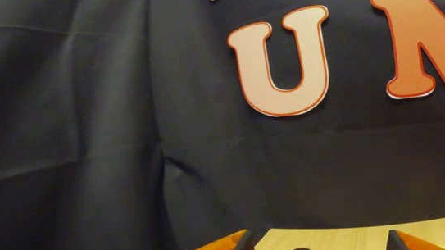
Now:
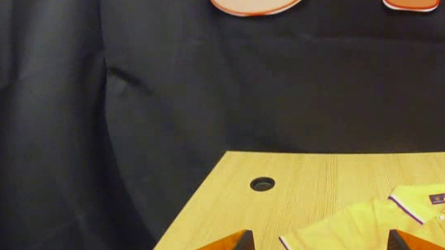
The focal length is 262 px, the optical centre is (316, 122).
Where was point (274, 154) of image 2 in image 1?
[311, 230]
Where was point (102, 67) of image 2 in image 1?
[160, 156]
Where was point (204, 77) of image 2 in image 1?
[248, 166]
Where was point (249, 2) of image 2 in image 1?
[280, 105]
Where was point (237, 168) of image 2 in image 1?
[279, 241]
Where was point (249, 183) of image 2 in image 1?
out of view
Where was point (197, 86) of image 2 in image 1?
[243, 173]
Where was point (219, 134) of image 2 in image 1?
[265, 220]
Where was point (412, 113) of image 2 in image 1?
[428, 184]
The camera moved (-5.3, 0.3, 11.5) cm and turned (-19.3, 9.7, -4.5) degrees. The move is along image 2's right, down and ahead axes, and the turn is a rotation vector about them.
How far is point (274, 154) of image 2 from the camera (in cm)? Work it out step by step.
In image 1: (311, 230)
Lens distortion: too large to triangulate
Depth ≈ 70.1 cm
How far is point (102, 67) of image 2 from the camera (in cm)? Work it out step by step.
In image 1: (160, 156)
Lens distortion: too large to triangulate
Depth ≈ 52.4 cm
